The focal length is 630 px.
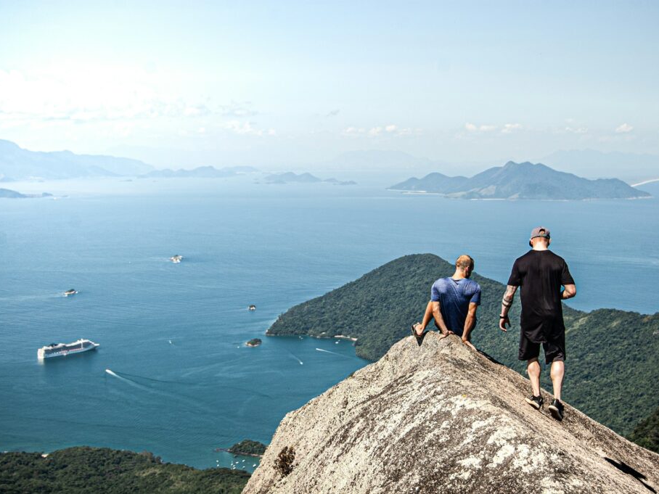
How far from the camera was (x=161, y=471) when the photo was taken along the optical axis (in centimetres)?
4535

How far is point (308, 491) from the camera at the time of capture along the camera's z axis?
7.60m

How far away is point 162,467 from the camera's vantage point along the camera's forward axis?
46547mm

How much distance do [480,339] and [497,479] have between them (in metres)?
68.5

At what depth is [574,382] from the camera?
57453 mm

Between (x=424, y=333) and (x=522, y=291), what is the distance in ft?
6.62

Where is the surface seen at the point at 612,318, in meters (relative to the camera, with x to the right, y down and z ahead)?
(29.10, 7.39, 63.71)

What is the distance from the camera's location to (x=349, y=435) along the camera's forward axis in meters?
7.53

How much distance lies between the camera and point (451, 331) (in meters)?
8.57

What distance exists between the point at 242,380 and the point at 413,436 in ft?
212

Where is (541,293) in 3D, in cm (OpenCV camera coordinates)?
(246, 54, 723)

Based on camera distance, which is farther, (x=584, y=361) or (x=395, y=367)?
(x=584, y=361)

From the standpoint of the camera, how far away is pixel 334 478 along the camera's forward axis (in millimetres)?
7187

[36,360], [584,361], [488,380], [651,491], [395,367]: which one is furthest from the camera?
[36,360]

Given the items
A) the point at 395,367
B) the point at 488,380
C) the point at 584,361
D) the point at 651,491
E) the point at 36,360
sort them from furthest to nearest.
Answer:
the point at 36,360 > the point at 584,361 > the point at 395,367 > the point at 488,380 > the point at 651,491

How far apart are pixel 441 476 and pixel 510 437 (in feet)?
2.43

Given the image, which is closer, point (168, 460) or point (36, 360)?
point (168, 460)

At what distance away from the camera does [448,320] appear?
28.2 feet

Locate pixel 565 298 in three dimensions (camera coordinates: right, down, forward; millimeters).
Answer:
(2916, 639, 7696)

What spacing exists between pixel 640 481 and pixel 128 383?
67734 millimetres

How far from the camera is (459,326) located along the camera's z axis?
336 inches

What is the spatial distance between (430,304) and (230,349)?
2851 inches

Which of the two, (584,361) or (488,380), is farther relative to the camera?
(584,361)
